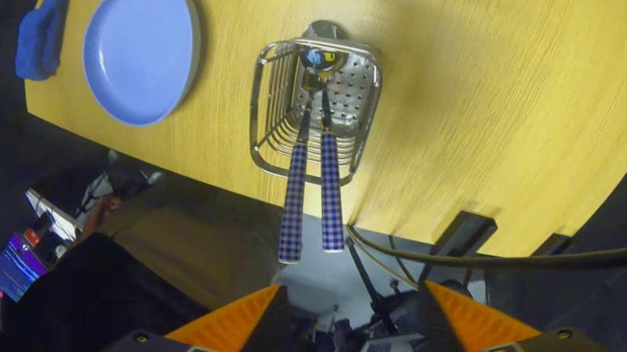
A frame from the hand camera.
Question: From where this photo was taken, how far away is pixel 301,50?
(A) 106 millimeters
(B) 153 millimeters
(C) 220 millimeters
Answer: (C)

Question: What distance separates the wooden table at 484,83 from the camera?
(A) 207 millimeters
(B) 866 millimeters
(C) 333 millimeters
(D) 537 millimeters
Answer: (A)

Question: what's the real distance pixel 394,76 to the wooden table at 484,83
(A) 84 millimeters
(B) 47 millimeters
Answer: (A)

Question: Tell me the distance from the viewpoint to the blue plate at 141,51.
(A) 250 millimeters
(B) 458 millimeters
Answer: (A)

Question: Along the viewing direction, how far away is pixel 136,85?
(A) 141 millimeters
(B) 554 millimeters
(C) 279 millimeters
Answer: (C)

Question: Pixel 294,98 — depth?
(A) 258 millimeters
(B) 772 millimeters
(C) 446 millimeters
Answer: (A)

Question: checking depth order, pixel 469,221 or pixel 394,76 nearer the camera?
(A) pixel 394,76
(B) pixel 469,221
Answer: (A)

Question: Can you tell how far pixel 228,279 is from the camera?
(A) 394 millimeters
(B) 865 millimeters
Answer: (A)

